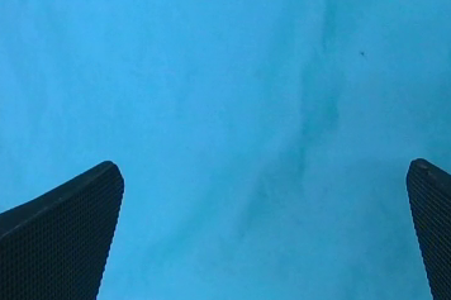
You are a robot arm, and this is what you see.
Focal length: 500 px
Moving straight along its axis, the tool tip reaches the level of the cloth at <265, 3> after 14 centimeters.
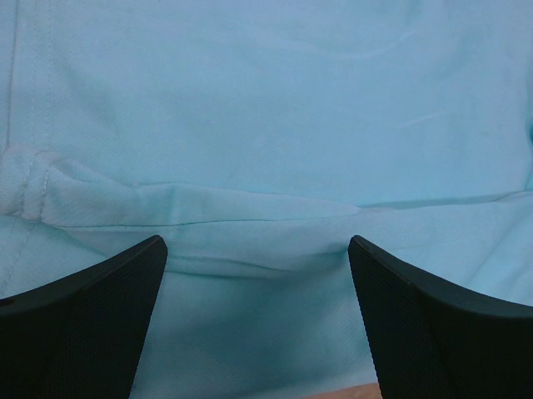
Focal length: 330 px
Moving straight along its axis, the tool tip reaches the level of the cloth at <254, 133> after 6 centimeters.
